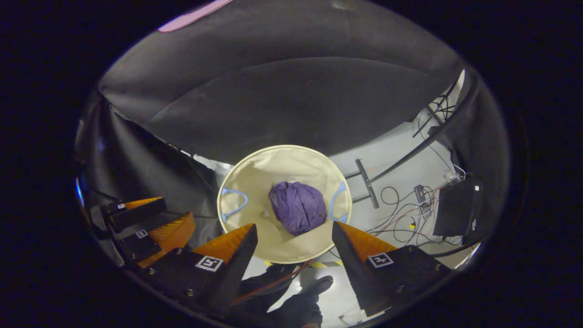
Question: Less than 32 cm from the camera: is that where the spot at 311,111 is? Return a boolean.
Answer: False

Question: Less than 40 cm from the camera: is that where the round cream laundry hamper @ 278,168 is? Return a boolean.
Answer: False

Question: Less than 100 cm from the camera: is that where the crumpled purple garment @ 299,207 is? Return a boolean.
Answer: True

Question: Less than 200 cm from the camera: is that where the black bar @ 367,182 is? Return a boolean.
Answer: True

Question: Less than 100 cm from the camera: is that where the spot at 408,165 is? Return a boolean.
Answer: True

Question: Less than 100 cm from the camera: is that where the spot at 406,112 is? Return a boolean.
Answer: True

